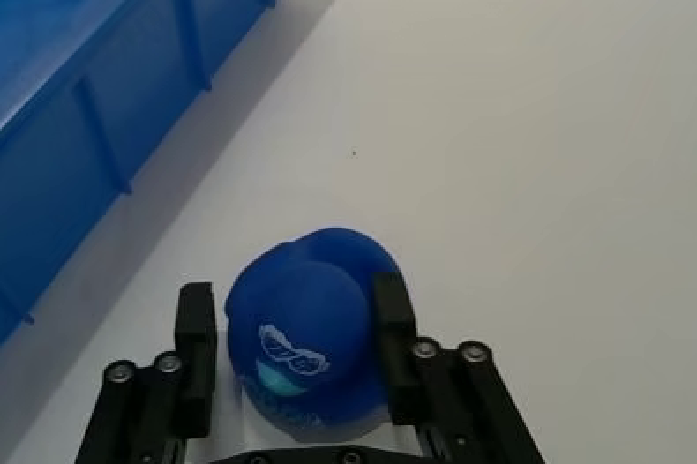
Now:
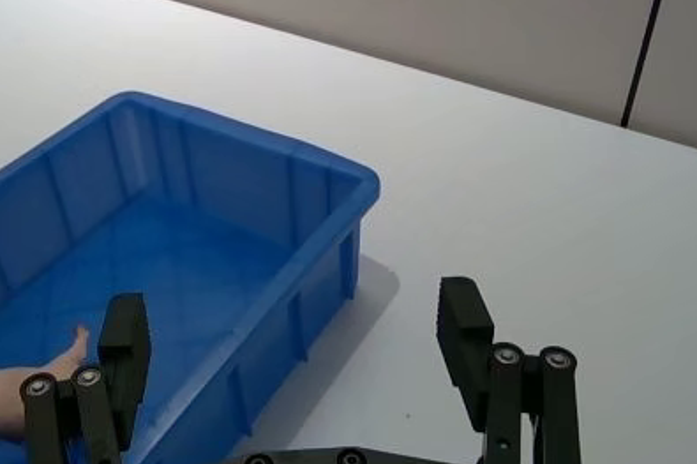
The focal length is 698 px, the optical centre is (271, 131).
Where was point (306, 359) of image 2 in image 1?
[209, 87]
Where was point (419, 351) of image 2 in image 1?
[367, 70]
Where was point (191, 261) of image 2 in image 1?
out of view
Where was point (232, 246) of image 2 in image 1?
out of view
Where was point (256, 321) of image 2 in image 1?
[110, 12]
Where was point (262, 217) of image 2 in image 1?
out of view
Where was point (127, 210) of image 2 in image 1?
out of view
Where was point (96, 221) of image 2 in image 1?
out of view
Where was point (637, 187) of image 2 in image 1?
out of view
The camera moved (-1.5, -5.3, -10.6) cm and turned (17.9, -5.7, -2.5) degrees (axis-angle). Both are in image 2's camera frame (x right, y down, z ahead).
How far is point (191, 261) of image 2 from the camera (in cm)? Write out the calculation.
Match in image 1: out of view, so can't triangulate
Depth ≈ 40.1 cm
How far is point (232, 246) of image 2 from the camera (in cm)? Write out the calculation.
Match in image 1: out of view, so can't triangulate
Depth ≈ 40.8 cm
